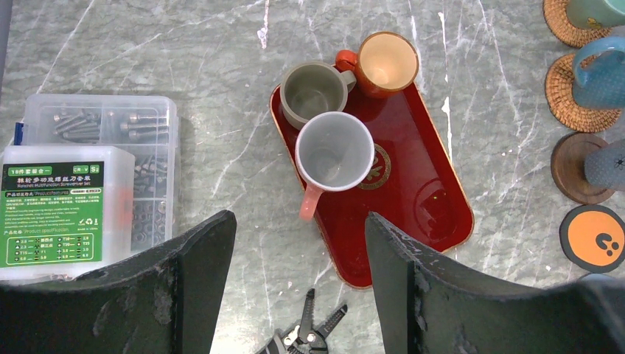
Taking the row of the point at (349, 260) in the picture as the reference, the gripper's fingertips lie above it.
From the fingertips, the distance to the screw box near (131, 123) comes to 24.1 cm.
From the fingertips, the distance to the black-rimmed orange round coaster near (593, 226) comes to 42.8 cm.
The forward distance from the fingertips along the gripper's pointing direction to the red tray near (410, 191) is 14.2 cm.
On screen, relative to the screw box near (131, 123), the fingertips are lower.
